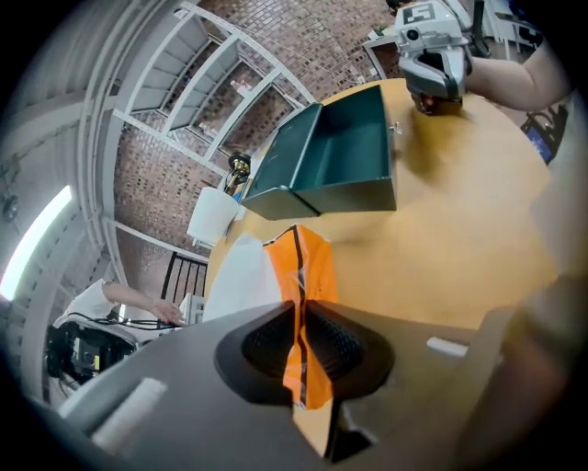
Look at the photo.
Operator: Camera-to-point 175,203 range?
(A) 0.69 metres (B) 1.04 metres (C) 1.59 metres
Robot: (C) 1.59 metres
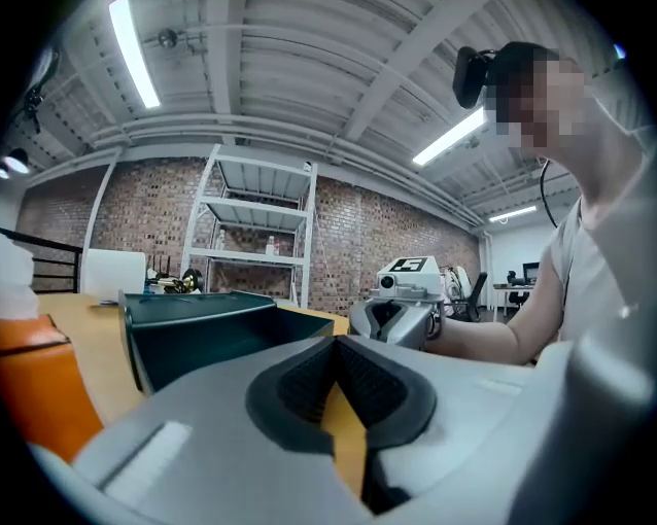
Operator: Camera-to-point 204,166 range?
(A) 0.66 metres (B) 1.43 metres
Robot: (B) 1.43 metres
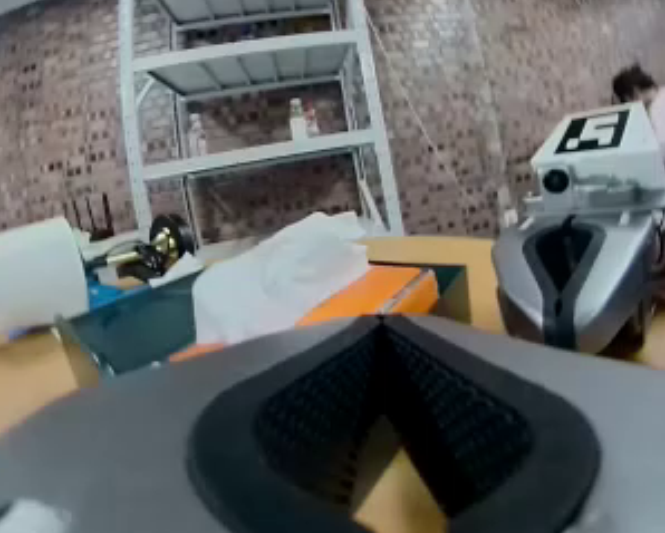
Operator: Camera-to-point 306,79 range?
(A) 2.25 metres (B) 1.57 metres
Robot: (B) 1.57 metres
